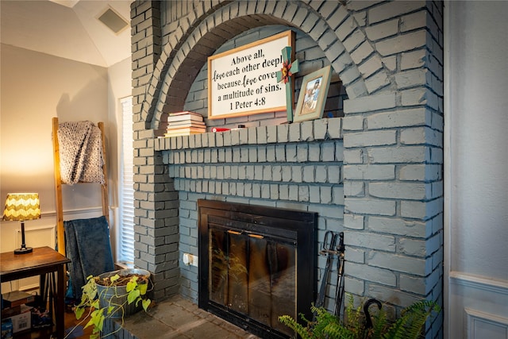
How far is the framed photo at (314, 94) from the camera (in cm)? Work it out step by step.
Edge pixels: (330, 65), (294, 122)
Actual size ≈ 36.5 cm
Size in pixels = √((330 − 294)² + (122 − 65)²) = 67 px
Focal length ≈ 320 px
Depth = focal length × actual size / size in pixels = 320 × 36.5 / 67 = 174.3 cm
